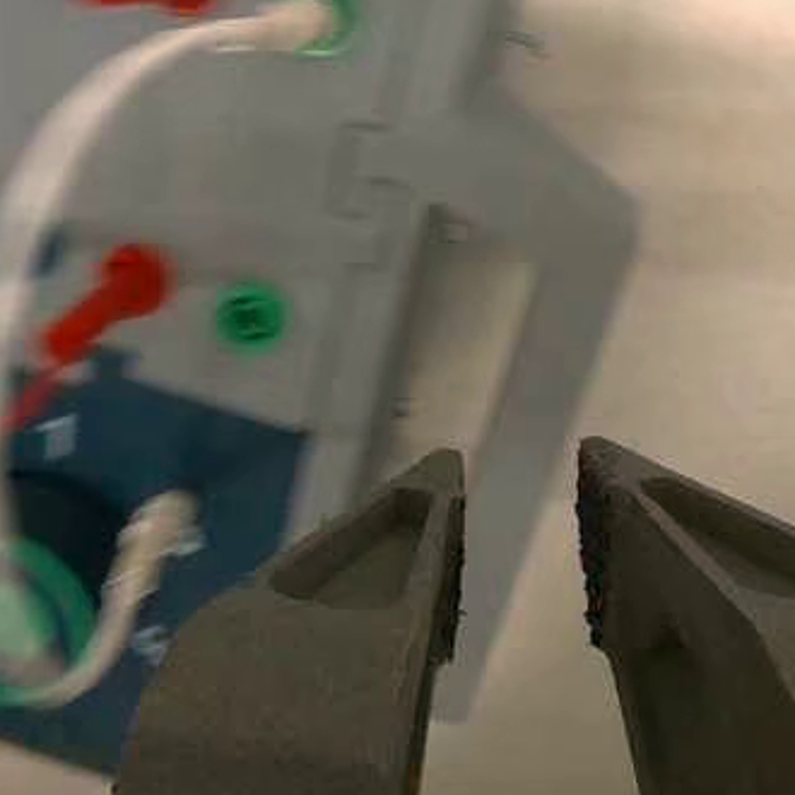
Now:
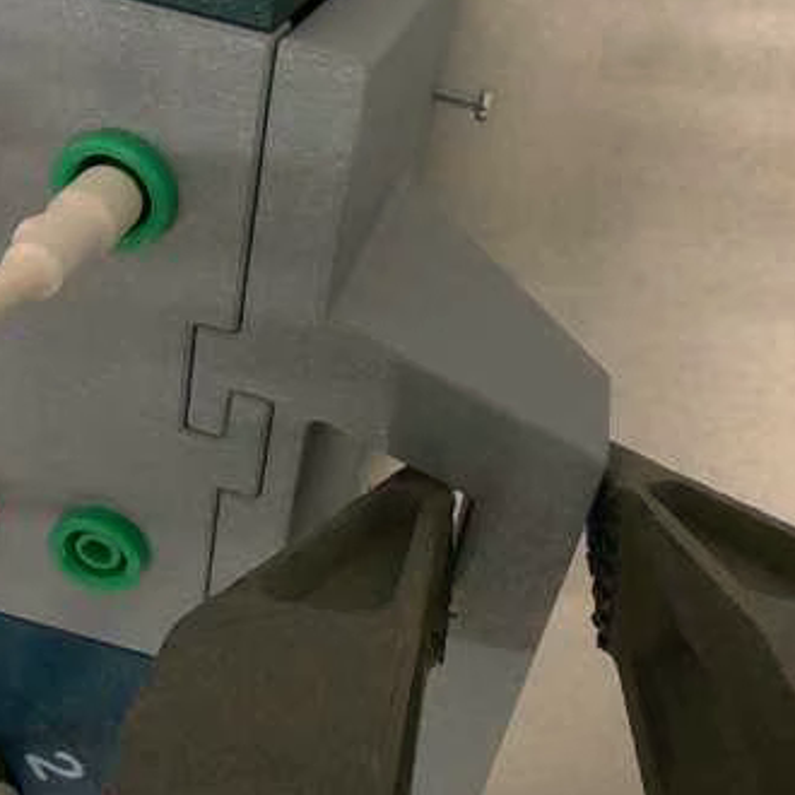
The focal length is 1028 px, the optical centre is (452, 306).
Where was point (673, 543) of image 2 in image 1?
on the gripper
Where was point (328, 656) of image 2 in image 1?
on the gripper
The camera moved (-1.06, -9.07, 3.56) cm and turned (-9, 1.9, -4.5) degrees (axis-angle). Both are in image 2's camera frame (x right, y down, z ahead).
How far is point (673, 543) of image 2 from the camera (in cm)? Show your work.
In image 1: it moves with the camera, so can't triangulate
Depth by eye ≈ 10.0 cm
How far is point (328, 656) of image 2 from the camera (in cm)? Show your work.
In image 1: it moves with the camera, so can't triangulate
Depth by eye ≈ 7.7 cm
